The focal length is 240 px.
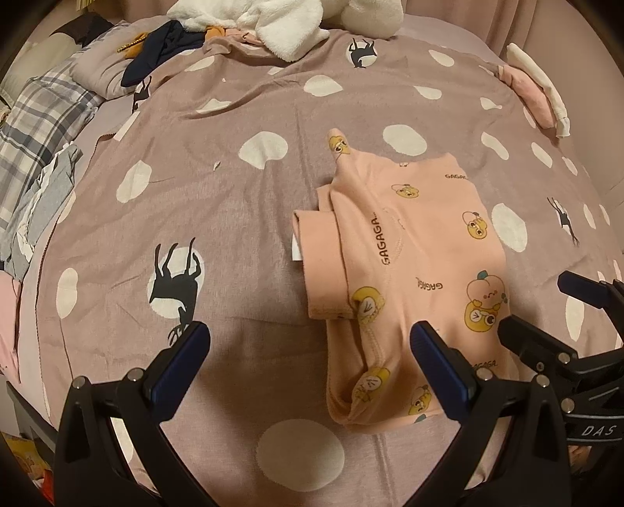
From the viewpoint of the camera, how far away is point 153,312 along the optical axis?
162 millimetres

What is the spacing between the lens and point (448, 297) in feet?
0.484

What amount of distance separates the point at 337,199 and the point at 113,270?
22.3 cm

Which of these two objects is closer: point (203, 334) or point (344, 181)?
point (203, 334)

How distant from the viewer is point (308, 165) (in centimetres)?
22.9

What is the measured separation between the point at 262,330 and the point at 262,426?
6.8 cm

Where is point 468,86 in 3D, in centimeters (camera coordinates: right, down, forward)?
(34.6, -37.7, 34.8)

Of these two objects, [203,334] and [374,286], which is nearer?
[203,334]

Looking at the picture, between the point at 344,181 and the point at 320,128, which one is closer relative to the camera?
the point at 344,181

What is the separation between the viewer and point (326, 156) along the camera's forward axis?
23.5 centimetres

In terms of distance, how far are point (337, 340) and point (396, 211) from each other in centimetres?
10.3

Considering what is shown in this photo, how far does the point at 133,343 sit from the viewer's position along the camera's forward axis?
149mm

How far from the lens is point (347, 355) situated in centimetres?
12.2

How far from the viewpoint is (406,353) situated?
115 mm

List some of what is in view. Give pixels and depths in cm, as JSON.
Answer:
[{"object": "bed", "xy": [234, 203], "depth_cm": 19.9}, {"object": "peach garment", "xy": [410, 250], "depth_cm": 14.6}]

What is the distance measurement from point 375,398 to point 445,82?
55.3cm

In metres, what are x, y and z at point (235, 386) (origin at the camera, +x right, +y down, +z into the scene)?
(-0.052, 0.087, 0.137)

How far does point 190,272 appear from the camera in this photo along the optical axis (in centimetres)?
17.9
